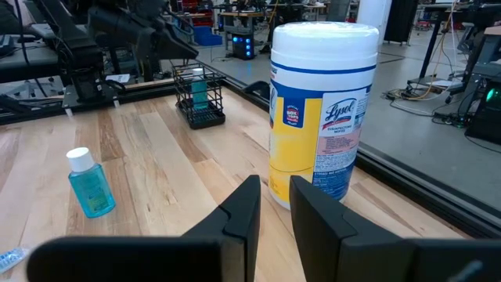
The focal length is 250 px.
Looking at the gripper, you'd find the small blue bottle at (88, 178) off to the left in this shot.
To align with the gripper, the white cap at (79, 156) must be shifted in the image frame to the right.
